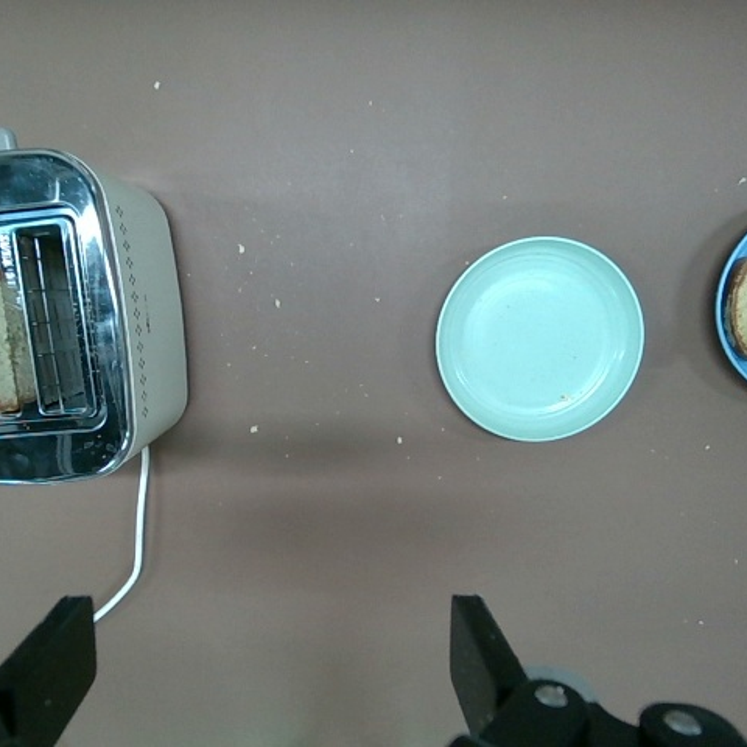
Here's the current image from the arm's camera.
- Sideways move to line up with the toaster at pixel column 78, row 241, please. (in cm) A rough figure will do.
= left 16
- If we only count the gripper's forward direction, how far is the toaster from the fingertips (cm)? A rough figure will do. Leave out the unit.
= 28
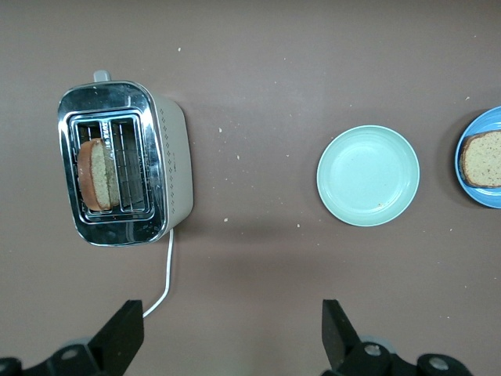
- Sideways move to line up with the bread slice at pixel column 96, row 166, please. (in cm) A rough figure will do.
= left 21
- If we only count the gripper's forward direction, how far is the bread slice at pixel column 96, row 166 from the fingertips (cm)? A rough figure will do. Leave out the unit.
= 27
